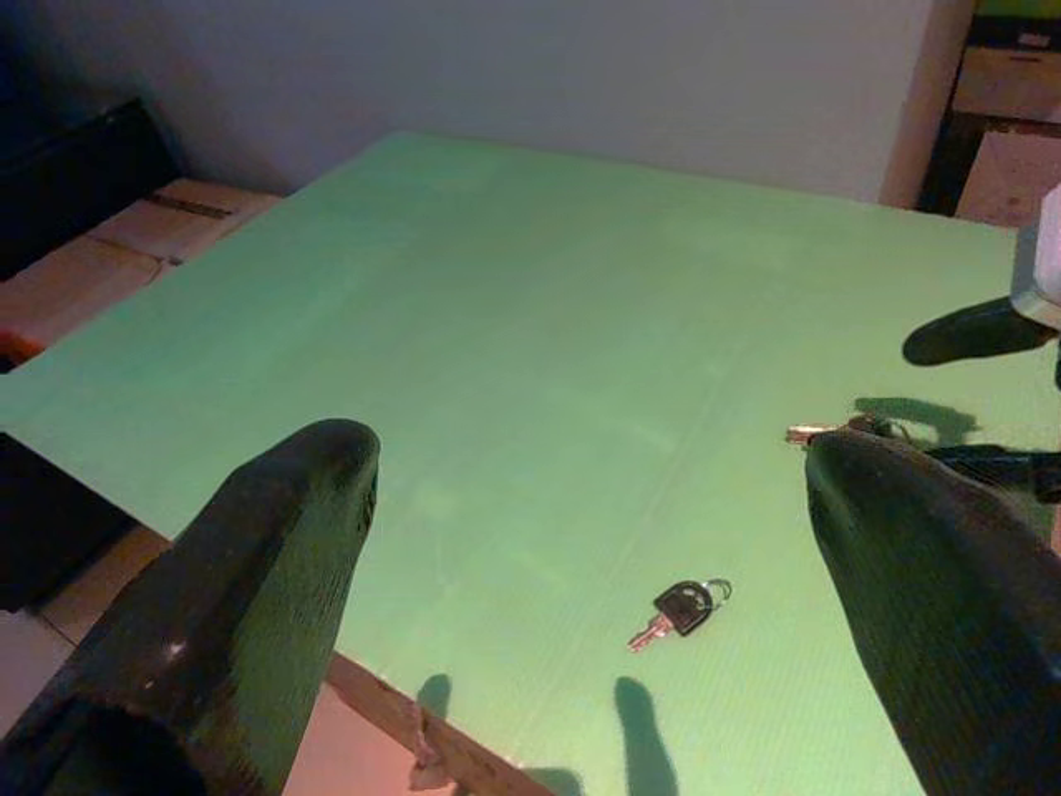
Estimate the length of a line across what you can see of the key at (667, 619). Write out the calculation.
True size ≈ 5.2 cm
Opposite edges: (631, 648), (720, 579)
Size in the image = √((720 − 631)² + (648 − 579)²) = 113 px
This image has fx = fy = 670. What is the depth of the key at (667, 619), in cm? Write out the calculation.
Distance = focal length × true size / size in the image = 670 × 5.2 / 113 = 30.8 cm
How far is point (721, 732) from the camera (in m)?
0.26
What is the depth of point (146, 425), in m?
0.40
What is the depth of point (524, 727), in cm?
26.4
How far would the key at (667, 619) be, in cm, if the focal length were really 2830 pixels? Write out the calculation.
Distance = focal length × true size / size in the image = 2830 × 5.2 / 113 = 130.2 cm
